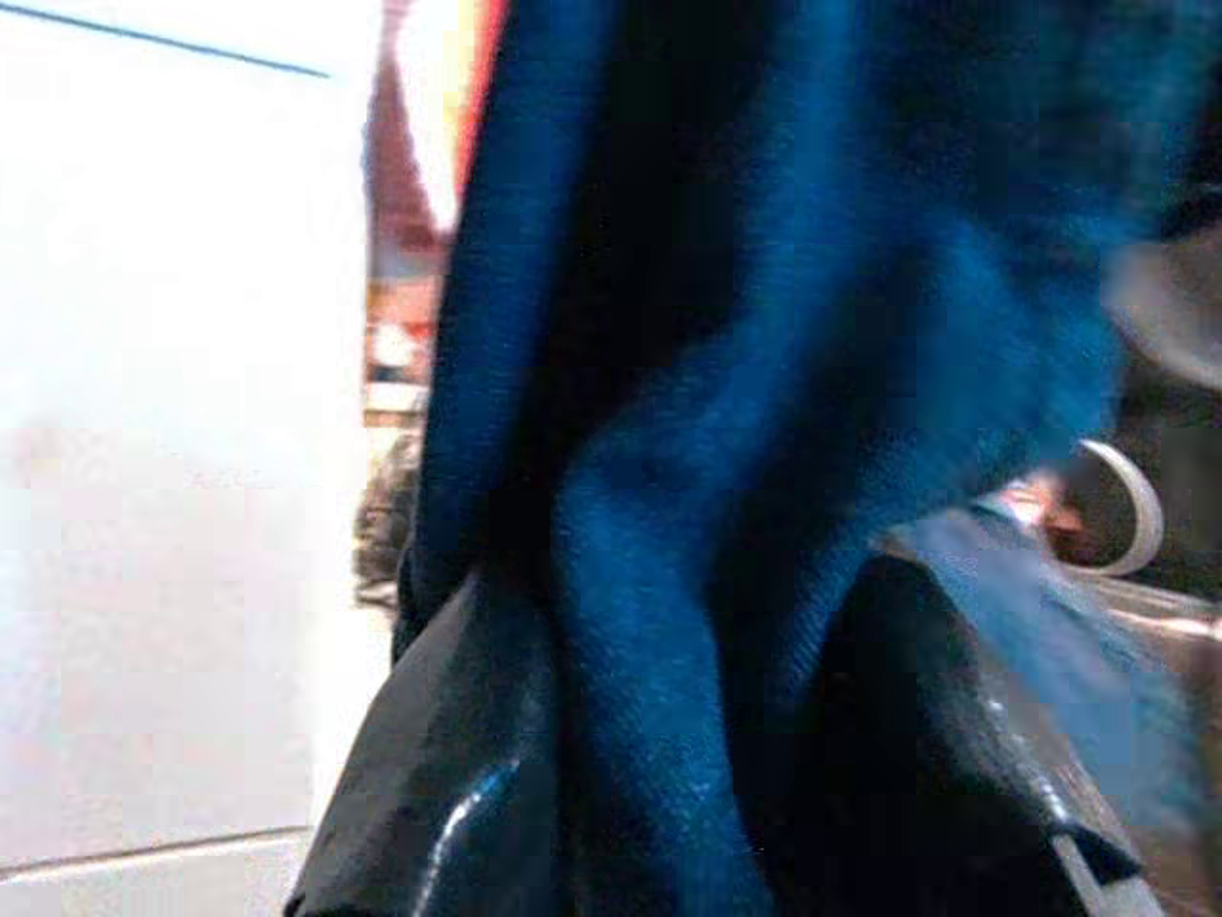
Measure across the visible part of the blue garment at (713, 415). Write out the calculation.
Real size ~ 5.8 cm
Endpoints: (438, 351), (1000, 482)
Apparent size = sqrt((1000 - 438)**2 + (482 - 351)**2) = 577 px
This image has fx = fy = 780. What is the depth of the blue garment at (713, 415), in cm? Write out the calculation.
Depth = focal length * real size / apparent size = 780 * 5.8 / 577 = 7.8 cm
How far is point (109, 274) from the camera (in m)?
0.27
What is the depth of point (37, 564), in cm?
28.1
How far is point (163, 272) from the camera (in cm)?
27.7
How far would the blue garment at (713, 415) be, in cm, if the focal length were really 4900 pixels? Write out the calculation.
Depth = focal length * real size / apparent size = 4900 * 5.8 / 577 = 49.3 cm
